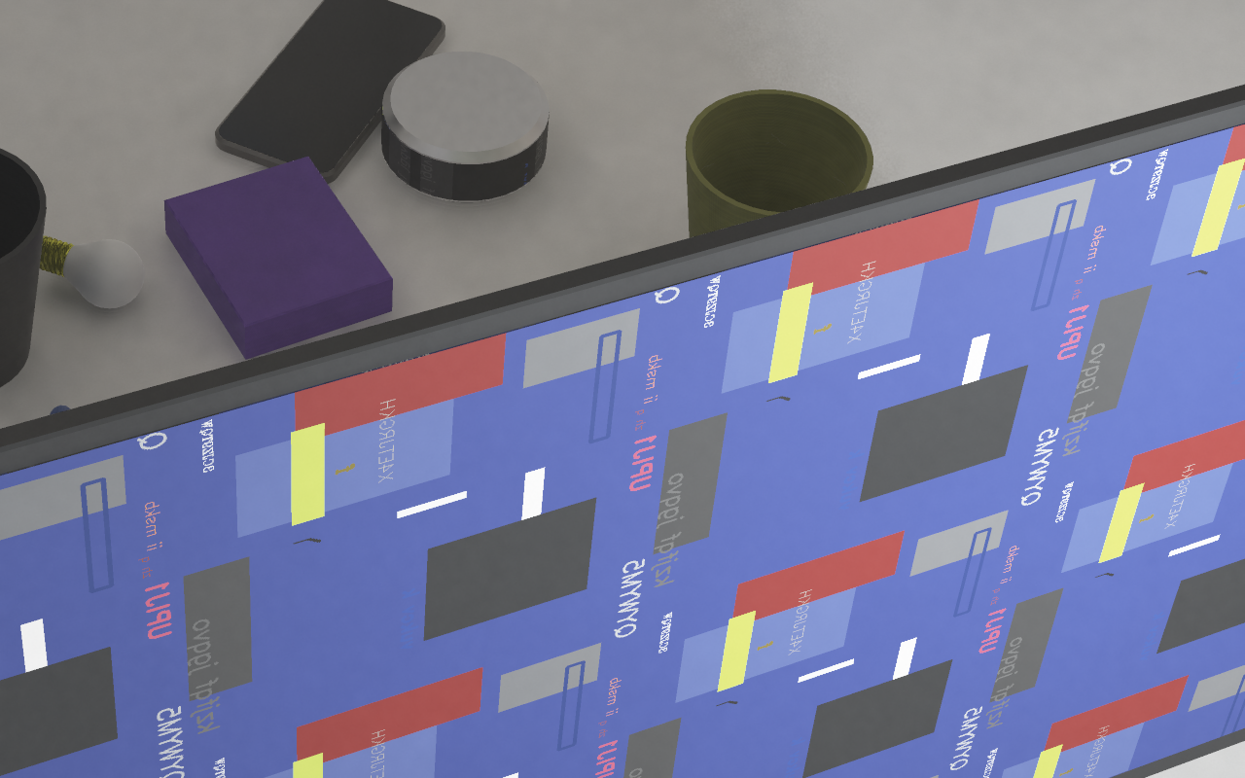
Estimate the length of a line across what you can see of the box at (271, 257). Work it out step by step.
Actual size ≈ 8.3 cm
Edge pixels: (196, 282), (358, 229)
Size in pixels = √((358 - 196)² + (282 - 229)²) = 170 px
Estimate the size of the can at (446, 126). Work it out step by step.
Actual size ≈ 8.4 cm
Edge pixels: (381, 126), (548, 126)
Size in pixels = 548 - 381 = 167 px
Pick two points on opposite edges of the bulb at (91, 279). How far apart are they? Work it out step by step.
Actual size ≈ 2.8 cm
Edge pixels: (90, 302), (93, 242)
Size in pixels = √((93 - 90)² + (302 - 242)²) = 60 px
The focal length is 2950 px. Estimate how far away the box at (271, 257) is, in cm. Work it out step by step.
Distance = focal length · actual size / size in pixels = 2950 · 8.3 / 170 = 144.0 cm
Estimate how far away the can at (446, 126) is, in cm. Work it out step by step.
Distance = focal length · actual size / size in pixels = 2950 · 8.4 / 167 = 148.4 cm
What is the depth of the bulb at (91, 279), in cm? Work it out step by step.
Distance = focal length · actual size / size in pixels = 2950 · 2.8 / 60 = 137.7 cm
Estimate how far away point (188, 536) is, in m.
0.807
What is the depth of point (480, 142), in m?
1.478
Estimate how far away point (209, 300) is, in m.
1.433
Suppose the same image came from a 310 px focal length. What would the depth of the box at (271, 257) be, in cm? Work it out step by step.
Distance = focal length · actual size / size in pixels = 310 · 8.3 / 170 = 15.1 cm
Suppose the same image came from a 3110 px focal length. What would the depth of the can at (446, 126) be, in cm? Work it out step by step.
Distance = focal length · actual size / size in pixels = 3110 · 8.4 / 167 = 156.4 cm
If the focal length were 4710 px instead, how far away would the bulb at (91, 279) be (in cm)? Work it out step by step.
Distance = focal length · actual size / size in pixels = 4710 · 2.8 / 60 = 219.8 cm
